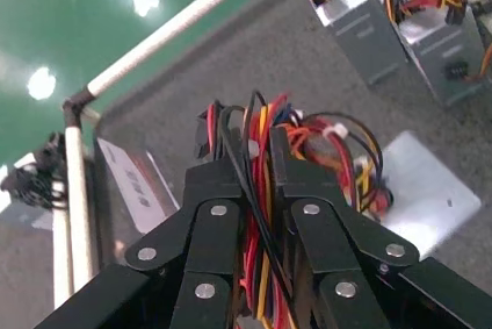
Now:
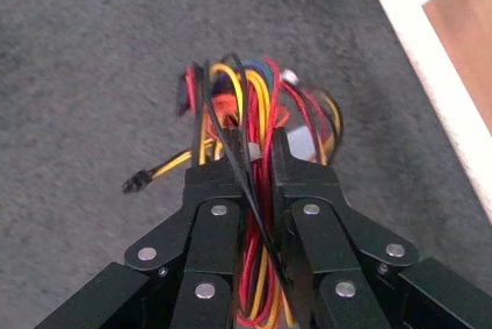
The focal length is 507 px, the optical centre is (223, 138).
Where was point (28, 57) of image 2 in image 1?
hidden
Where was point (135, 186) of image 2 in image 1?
hidden
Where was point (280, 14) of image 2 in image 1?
[460, 136]
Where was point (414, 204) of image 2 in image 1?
out of view
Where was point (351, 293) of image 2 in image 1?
on the gripper
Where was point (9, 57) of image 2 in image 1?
hidden
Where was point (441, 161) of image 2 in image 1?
out of view
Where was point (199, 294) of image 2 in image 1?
on the gripper
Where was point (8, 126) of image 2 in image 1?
hidden
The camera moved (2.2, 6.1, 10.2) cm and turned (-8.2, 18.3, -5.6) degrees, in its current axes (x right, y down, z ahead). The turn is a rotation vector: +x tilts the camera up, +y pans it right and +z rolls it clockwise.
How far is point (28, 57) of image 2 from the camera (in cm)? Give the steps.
Match in image 1: hidden, so can't triangulate
Depth ≈ 64.7 cm
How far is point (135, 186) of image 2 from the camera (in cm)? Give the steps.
Match in image 1: hidden, so can't triangulate
Depth ≈ 55.0 cm
